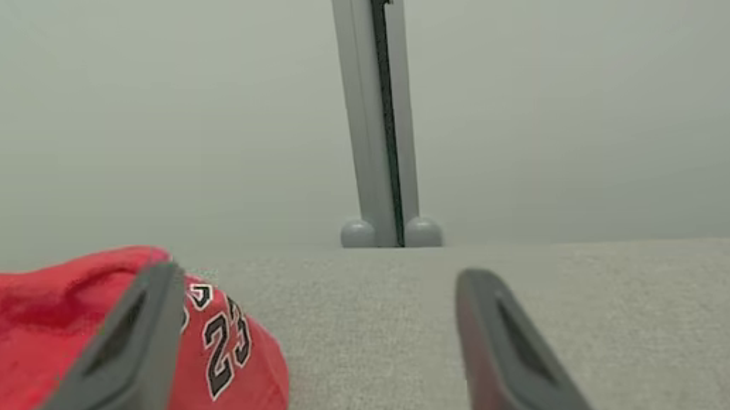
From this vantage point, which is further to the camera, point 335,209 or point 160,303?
point 335,209

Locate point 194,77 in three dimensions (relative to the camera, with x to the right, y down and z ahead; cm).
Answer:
(-17.5, -13.2, 70.8)

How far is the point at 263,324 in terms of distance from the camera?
372 mm

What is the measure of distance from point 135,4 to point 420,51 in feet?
0.938

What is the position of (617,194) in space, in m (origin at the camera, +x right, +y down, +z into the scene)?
(0.246, -0.011, 0.691)

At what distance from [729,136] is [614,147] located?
0.098 m

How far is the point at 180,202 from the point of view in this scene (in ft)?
2.553

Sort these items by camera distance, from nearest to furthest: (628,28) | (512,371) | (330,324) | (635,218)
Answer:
(512,371), (330,324), (628,28), (635,218)

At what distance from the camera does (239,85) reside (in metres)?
0.704

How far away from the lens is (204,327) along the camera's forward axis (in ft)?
0.812

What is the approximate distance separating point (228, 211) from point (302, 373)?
1.539 ft

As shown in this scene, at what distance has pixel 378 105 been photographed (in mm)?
701

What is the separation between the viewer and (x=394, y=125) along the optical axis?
28.08 inches

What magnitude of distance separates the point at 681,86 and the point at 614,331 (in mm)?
378

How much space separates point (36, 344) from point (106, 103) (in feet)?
1.891

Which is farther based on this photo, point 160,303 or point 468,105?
point 468,105

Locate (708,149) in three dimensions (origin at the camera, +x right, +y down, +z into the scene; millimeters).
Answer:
(315, -51, 656)

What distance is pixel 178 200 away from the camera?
77.6cm

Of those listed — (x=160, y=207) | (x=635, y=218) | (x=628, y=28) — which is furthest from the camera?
(x=160, y=207)

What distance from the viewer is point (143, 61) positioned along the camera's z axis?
0.710m

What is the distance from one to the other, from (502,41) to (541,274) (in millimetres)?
308

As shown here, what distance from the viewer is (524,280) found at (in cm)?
39.6

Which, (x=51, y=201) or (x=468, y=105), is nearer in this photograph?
(x=468, y=105)
